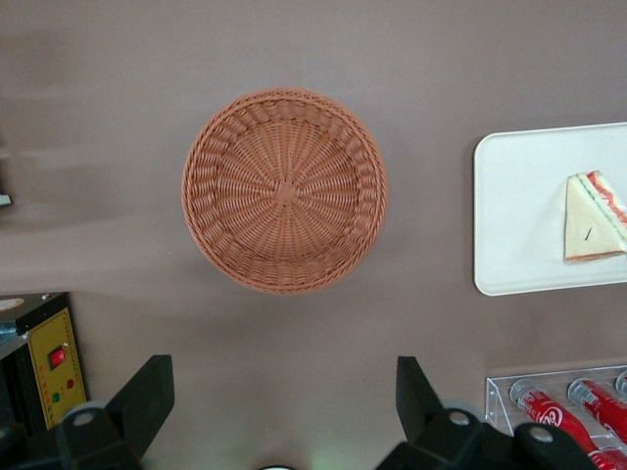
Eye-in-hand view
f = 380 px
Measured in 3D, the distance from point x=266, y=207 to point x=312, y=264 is 11 cm.
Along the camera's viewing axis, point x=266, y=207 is 59 cm out.
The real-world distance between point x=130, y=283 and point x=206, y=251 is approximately 16 cm.
